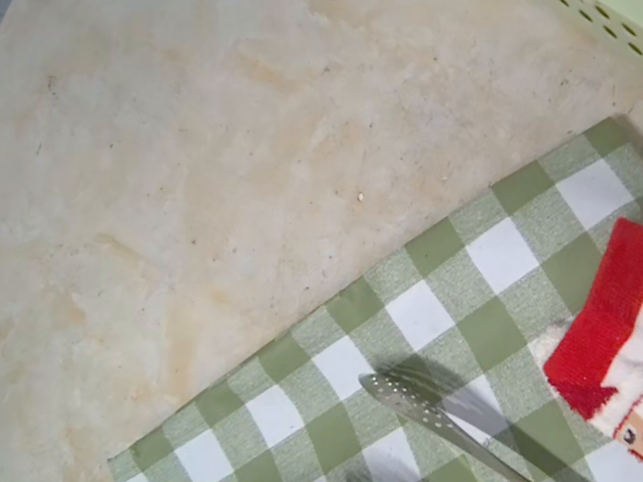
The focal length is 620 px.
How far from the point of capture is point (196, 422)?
13.68 inches

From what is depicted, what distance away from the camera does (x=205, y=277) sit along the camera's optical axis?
397mm

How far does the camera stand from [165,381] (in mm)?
395

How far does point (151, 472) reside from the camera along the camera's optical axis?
35.9cm

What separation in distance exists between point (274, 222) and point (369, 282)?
9.8 cm

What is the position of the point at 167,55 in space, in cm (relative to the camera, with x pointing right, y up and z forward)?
(-10.1, 12.0, 47.0)

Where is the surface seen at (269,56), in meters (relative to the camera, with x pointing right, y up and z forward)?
(-0.029, 0.108, 0.411)

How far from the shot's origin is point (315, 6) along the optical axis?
0.398 meters

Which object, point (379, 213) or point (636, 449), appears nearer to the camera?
point (636, 449)

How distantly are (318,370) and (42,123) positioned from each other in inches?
13.23

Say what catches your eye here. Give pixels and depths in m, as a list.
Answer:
- cloth [256, 413]: 0.332 m

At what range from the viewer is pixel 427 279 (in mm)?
281

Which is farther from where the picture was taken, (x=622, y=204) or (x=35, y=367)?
(x=35, y=367)

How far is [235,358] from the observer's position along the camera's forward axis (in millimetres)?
368

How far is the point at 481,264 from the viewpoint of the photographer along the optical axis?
0.268m

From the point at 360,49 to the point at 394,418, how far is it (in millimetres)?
198

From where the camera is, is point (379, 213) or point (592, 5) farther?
point (379, 213)

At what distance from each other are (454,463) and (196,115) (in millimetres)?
274
